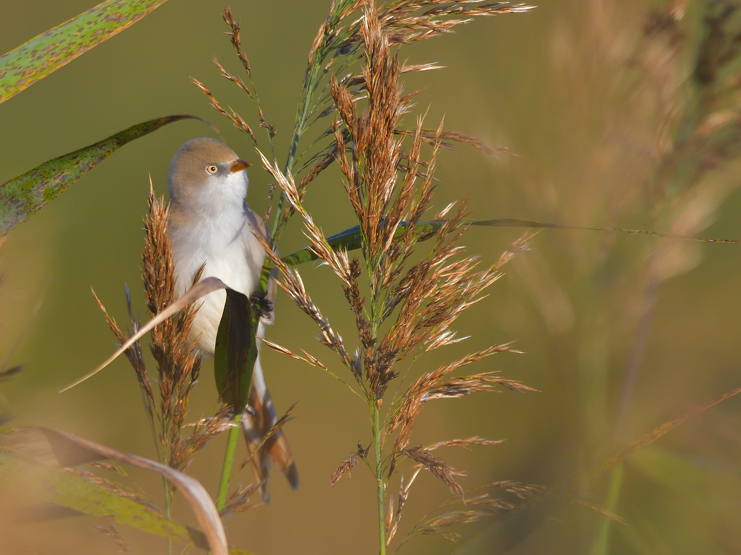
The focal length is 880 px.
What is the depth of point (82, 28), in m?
0.324
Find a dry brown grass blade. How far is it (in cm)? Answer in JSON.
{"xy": [157, 319], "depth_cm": 29.4}
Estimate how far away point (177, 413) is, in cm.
33.2
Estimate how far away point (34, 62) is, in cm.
31.7
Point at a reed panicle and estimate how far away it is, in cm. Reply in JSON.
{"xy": [168, 353], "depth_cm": 33.9}
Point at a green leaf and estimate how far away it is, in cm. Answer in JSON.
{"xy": [235, 351], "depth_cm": 33.4}
